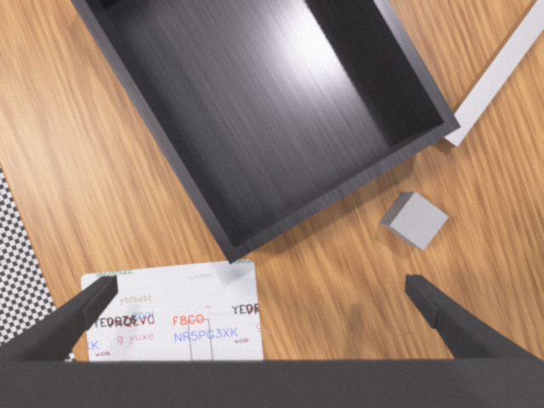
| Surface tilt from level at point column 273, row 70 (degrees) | 0 |
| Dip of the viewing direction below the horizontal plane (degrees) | 88 |
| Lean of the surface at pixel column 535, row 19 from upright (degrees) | 90 |
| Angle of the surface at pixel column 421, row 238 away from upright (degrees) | 90 |
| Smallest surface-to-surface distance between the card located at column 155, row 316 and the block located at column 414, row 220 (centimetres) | 7 |
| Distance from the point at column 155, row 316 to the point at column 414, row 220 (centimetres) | 13 |
